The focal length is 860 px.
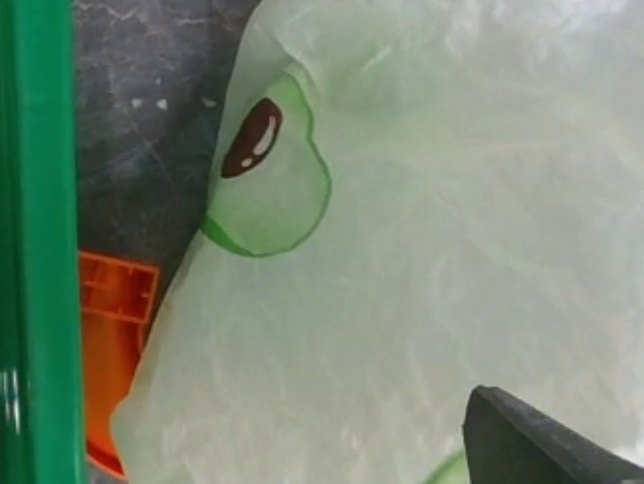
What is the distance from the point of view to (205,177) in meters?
0.249

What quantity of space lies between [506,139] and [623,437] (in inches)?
2.56

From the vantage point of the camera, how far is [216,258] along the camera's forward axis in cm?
20.0

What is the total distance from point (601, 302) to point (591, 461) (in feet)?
0.211

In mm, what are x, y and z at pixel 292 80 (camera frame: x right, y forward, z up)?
(-8, 210, 38)

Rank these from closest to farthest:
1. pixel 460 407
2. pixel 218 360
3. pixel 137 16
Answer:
pixel 460 407 < pixel 218 360 < pixel 137 16

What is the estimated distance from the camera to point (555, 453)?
0.113 metres

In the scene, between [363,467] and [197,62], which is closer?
[363,467]

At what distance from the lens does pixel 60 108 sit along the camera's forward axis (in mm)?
176

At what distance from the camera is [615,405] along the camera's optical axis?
0.540ft

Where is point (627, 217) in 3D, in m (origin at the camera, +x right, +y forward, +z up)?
(0.059, 0.174, 0.004)

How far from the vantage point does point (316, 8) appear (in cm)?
20.8

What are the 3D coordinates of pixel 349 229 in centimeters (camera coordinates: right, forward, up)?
(0.5, 18.8, 0.3)

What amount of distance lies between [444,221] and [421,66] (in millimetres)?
39

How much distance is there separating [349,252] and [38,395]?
7.4cm

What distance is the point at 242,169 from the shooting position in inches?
8.17

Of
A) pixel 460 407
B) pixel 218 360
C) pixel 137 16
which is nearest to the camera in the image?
pixel 460 407

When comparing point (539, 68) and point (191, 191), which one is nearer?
point (539, 68)

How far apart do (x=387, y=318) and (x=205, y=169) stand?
0.299 ft

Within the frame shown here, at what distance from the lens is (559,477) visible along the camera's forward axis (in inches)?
4.26

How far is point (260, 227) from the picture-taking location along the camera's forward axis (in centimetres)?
19.6

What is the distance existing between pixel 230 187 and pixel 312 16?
0.044 m
